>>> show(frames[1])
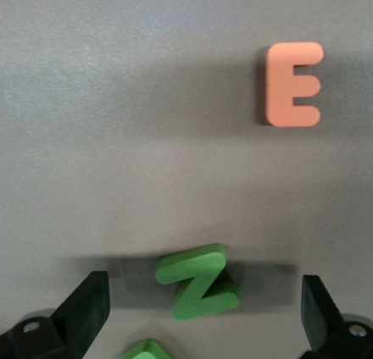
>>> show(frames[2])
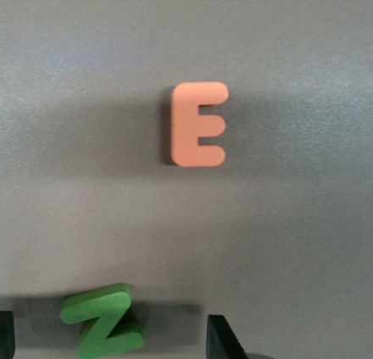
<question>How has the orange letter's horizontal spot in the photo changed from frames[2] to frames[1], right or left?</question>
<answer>right</answer>
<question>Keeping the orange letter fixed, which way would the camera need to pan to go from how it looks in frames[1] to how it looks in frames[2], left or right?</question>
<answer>right</answer>
